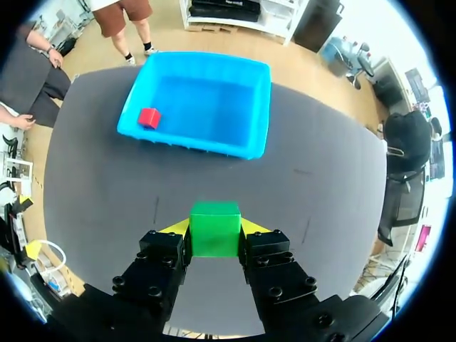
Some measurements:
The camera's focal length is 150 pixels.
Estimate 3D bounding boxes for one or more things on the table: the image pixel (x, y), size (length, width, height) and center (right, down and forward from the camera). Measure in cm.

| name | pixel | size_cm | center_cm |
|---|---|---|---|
| blue plastic bin | [216, 102] | [23.0, 17.6, 7.3] | [-5.2, -11.7, 23.4] |

